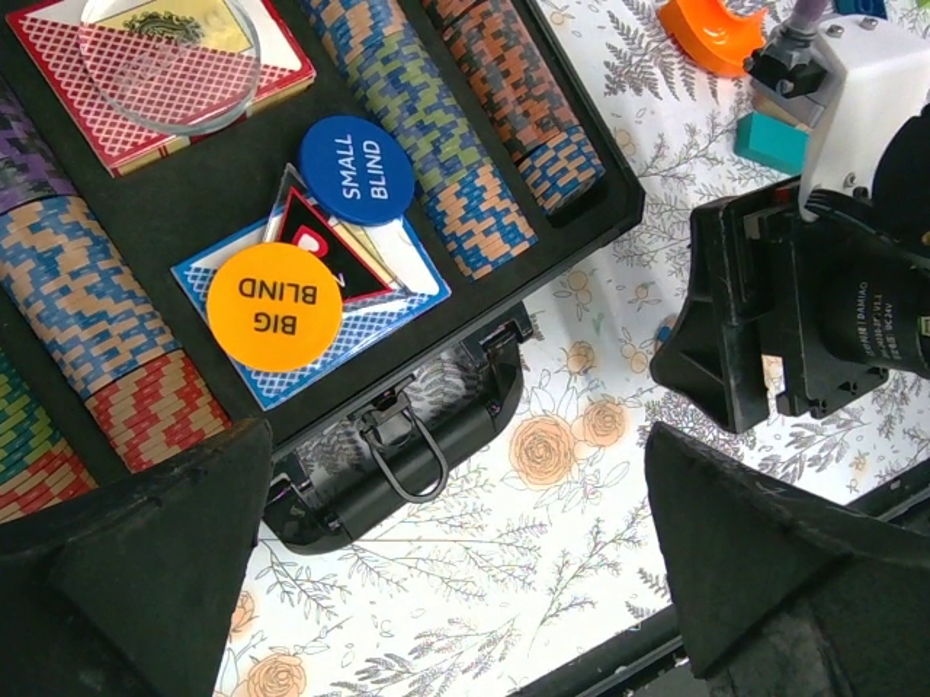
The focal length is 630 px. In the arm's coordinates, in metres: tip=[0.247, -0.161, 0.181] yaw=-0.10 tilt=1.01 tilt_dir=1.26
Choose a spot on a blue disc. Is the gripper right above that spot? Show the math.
Blue disc: pixel (358, 177)
Going straight down, the gripper lands at: (356, 427)
Gap right in the image ≈ -0.009 m
Gap up in the image ≈ 0.101 m
Image right, in the arm's axes = (cos(yaw), sin(yaw)) = (cos(-0.10), sin(-0.10)) = (0.995, -0.100)
Image up, in the arm's axes = (-sin(yaw), cos(yaw)) = (0.100, 0.995)
Move = gap right × image right + gap up × image up = -0.009 × (0.995, -0.100) + 0.101 × (0.100, 0.995) = (0.001, 0.101) m
Target = tip + move = (0.247, -0.161) + (0.001, 0.101) = (0.248, -0.060) m
Length of the move = √(0.001² + 0.101²) = 0.101 m
Lined up (within 0.02 m)? 0.101 ≥ 0.02, so no
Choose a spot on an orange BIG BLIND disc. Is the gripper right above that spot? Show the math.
Orange BIG BLIND disc: pixel (272, 296)
Going straight down, the gripper lands at: (356, 427)
Gap right in the image ≈ -0.040 m
Gap up in the image ≈ 0.049 m
Image right, in the arm's axes = (cos(yaw), sin(yaw)) = (cos(-0.10), sin(-0.10)) = (0.995, -0.100)
Image up, in the arm's axes = (-sin(yaw), cos(yaw)) = (0.100, 0.995)
Move = gap right × image right + gap up × image up = -0.040 × (0.995, -0.100) + 0.049 × (0.100, 0.995) = (-0.035, 0.053) m
Target = tip + move = (0.247, -0.161) + (-0.035, 0.053) = (0.212, -0.108) m
Length of the move = √((-0.035)² + 0.053²) = 0.064 m
Lined up (within 0.02 m)? 0.064 ≥ 0.02, so no
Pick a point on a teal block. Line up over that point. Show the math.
Teal block: pixel (769, 144)
Going straight down, the gripper lands at: (356, 427)
Gap right in the image ≈ 0.260 m
Gap up in the image ≈ 0.178 m
Image right, in the arm's axes = (cos(yaw), sin(yaw)) = (cos(-0.10), sin(-0.10)) = (0.995, -0.100)
Image up, in the arm's axes = (-sin(yaw), cos(yaw)) = (0.100, 0.995)
Move = gap right × image right + gap up × image up = 0.260 × (0.995, -0.100) + 0.178 × (0.100, 0.995) = (0.276, 0.151) m
Target = tip + move = (0.247, -0.161) + (0.276, 0.151) = (0.523, -0.010) m
Length of the move = √(0.276² + 0.151²) = 0.315 m
Lined up before moving (within 0.02 m)? 0.315 ≥ 0.02, so no
